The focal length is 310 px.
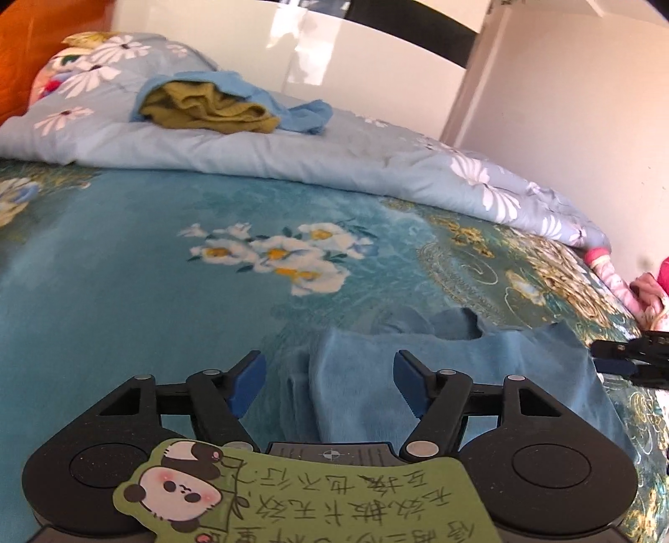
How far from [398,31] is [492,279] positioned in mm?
1641

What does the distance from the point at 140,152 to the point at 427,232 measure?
47.4cm

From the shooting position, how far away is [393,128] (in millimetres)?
1255

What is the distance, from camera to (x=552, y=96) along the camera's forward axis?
5.876 ft

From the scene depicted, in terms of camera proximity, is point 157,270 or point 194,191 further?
point 194,191

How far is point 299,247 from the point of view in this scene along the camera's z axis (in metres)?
0.349

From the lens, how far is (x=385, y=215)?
0.487 meters

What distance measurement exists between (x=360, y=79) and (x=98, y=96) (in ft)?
4.570

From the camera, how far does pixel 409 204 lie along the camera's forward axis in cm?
55.7

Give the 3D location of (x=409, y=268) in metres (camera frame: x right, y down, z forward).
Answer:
(0.095, -0.022, 0.373)

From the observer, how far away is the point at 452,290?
0.359 metres

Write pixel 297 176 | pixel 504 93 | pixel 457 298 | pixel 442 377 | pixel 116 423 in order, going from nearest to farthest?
1. pixel 116 423
2. pixel 442 377
3. pixel 457 298
4. pixel 297 176
5. pixel 504 93

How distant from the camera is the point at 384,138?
88.6cm

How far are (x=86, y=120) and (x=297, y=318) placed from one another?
1.747ft

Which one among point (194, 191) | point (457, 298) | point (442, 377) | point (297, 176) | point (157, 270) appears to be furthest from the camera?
point (297, 176)

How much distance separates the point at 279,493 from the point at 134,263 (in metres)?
0.280

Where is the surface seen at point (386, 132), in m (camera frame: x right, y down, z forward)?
(0.205, -0.577, 1.055)

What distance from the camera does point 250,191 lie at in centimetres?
43.1

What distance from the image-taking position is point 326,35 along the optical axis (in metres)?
1.238

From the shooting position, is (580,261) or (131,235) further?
(580,261)

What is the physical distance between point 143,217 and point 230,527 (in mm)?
364

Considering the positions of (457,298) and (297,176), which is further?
(297,176)

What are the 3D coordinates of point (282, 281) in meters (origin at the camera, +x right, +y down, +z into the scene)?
(-0.046, -0.005, 0.297)
